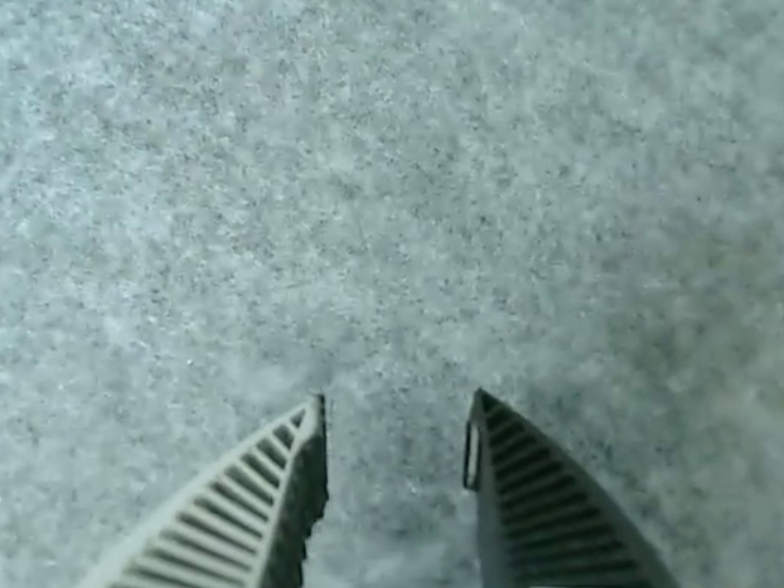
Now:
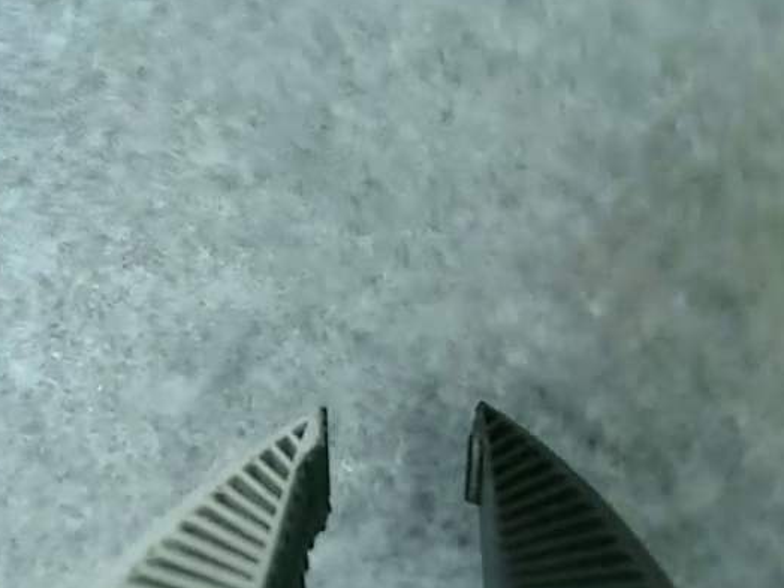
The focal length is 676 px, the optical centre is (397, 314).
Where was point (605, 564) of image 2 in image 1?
on the gripper
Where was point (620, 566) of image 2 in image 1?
on the gripper
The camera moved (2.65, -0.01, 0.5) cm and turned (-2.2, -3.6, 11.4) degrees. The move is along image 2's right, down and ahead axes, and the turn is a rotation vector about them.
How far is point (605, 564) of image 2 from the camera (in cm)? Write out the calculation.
Match in image 1: it moves with the camera, so can't triangulate
Depth by eye ≈ 8.8 cm
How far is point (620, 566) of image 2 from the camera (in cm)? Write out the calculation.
Match in image 1: it moves with the camera, so can't triangulate
Depth by eye ≈ 8.8 cm
